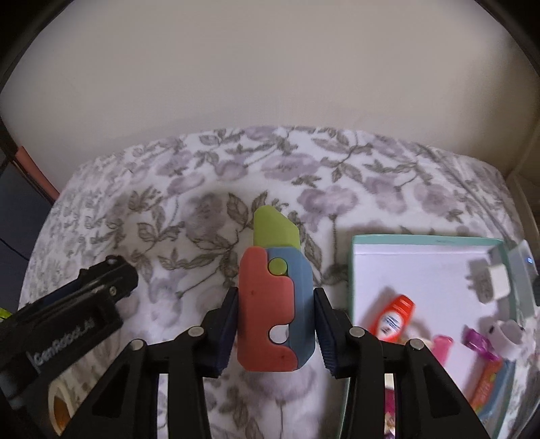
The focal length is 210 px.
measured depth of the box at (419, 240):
173 millimeters
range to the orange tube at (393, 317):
146 millimeters
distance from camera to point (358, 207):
227 millimeters
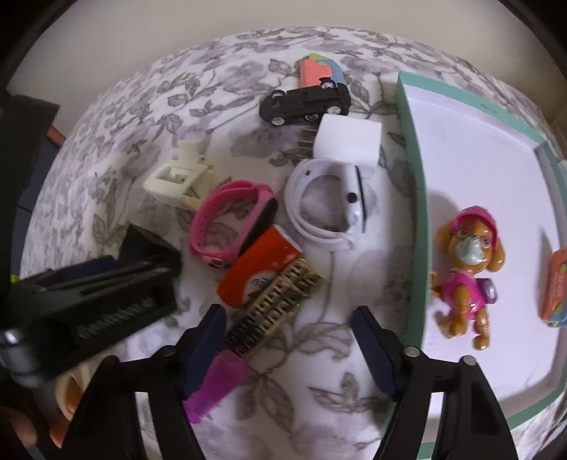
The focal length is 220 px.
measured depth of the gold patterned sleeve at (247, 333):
117 millimeters
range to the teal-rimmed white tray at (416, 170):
115 millimeters
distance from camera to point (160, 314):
77 millimeters
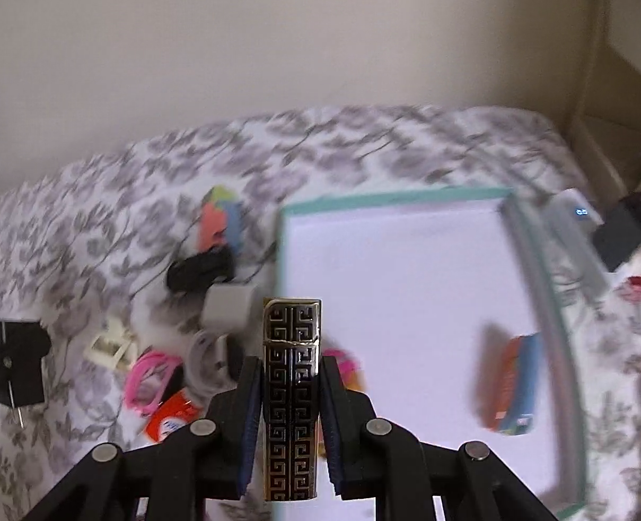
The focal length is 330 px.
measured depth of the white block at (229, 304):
258 millimeters
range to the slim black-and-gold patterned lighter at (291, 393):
109 millimeters
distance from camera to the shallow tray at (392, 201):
300 millimeters
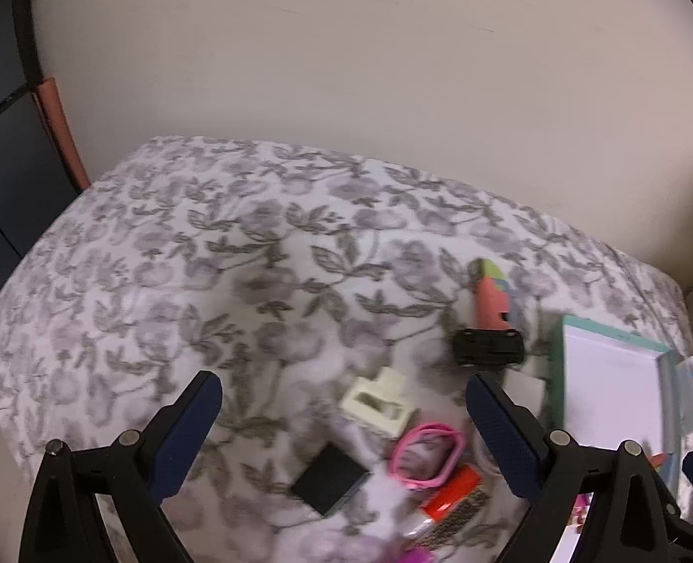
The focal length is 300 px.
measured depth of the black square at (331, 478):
184 millimeters
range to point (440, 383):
255 millimeters
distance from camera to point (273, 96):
474 millimeters
